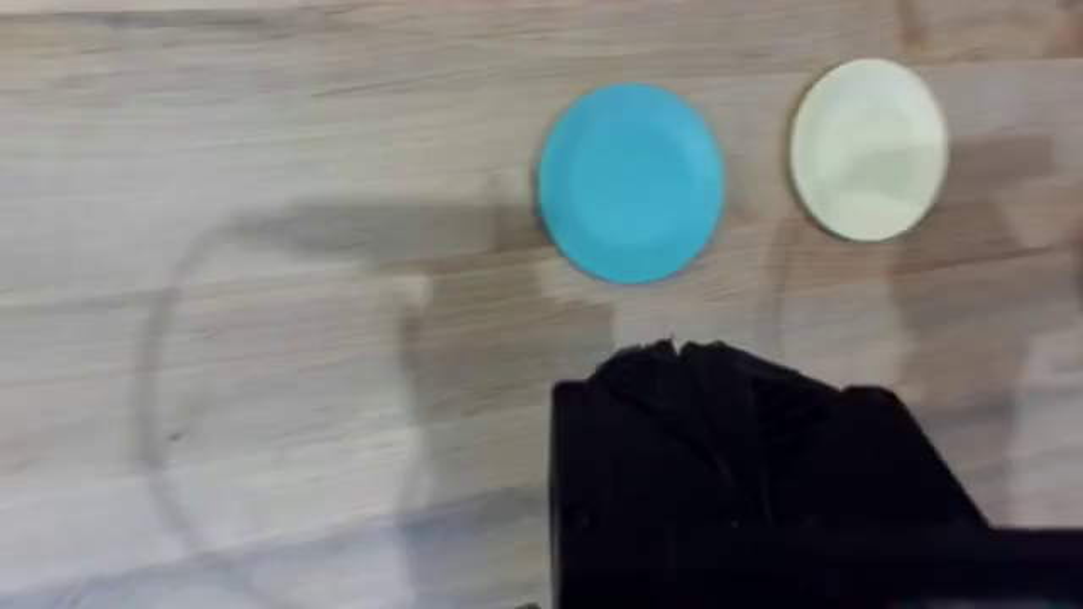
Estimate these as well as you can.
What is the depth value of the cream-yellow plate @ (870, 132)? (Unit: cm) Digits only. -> 39.8
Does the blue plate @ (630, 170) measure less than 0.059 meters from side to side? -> no
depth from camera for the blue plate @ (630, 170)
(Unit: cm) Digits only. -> 36.3
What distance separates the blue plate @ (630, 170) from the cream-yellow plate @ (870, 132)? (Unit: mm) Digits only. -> 167
